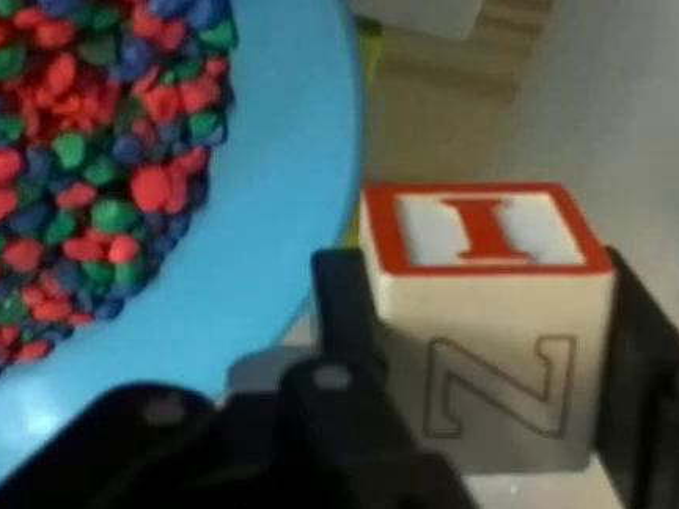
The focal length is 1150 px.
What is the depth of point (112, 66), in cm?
18.5
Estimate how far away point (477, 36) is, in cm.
24.2
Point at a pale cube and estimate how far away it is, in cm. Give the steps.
Location: (495, 382)
Edge pixels: (486, 184), (486, 473)
Size in pixels = 473 - 184 = 289 px
Physical size ≈ 4.1 cm
Depth = focal length * physical size / size in pixels = 1150 * 4.1 / 289 = 16.3 cm
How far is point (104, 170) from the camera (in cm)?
19.6
